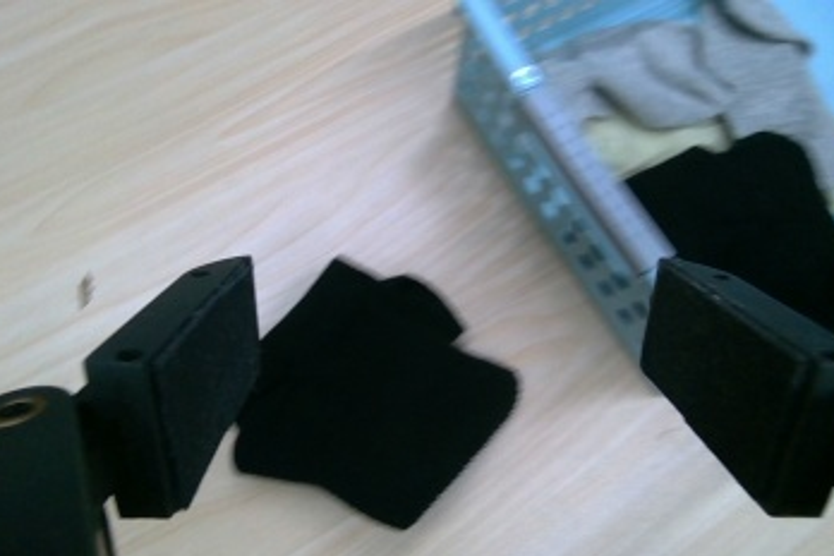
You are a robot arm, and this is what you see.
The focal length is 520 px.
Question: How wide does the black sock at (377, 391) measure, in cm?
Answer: 10.5cm

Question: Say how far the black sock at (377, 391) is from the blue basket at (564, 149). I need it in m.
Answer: 0.130m

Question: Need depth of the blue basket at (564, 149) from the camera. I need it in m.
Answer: 0.188m

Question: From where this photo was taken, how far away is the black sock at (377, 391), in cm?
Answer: 23.7cm

